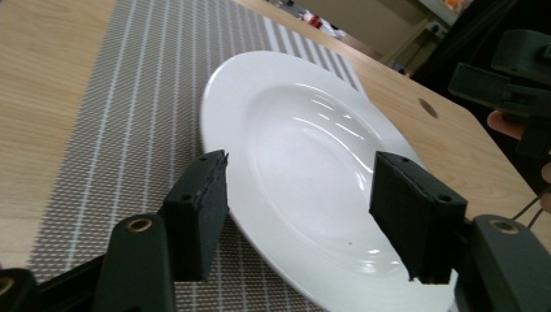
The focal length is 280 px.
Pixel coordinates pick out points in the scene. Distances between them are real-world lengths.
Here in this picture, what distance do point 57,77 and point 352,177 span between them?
21.9cm

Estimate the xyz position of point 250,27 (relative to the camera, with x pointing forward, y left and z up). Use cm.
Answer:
(31.0, 2.7, 14.1)

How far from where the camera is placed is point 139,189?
144 millimetres

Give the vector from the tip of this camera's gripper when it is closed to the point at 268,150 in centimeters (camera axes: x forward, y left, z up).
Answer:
(9.0, 1.5, 1.0)

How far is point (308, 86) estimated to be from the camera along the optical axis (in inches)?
9.49

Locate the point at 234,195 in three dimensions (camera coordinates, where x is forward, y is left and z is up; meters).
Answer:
(0.132, 0.019, -0.019)

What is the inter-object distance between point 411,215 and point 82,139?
0.501 feet

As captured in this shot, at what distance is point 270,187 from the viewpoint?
0.185 metres

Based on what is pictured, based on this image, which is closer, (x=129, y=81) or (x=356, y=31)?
(x=129, y=81)

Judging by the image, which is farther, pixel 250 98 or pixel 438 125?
pixel 438 125

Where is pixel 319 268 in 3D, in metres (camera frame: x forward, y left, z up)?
(0.134, -0.021, -0.054)

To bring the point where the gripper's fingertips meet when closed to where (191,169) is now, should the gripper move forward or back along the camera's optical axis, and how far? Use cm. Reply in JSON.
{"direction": "back", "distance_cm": 2.7}

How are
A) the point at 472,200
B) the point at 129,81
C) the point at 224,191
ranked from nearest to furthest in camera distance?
the point at 224,191
the point at 129,81
the point at 472,200

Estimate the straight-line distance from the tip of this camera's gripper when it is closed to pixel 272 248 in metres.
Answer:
0.038

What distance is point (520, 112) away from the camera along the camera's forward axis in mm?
220

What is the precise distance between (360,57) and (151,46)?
356 millimetres

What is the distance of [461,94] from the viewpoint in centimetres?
22.6

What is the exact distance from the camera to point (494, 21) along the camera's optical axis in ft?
3.925

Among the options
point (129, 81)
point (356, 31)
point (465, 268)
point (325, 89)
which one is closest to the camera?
point (465, 268)

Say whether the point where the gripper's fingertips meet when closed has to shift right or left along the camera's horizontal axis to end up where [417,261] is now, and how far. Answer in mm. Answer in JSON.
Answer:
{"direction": "right", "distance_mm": 28}

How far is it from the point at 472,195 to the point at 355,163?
0.774 feet

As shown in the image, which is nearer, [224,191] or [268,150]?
[224,191]

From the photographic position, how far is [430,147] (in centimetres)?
39.8

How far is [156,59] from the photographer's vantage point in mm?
204

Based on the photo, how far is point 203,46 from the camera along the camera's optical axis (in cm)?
24.4

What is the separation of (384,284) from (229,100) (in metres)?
0.136

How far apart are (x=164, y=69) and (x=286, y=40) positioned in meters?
0.186
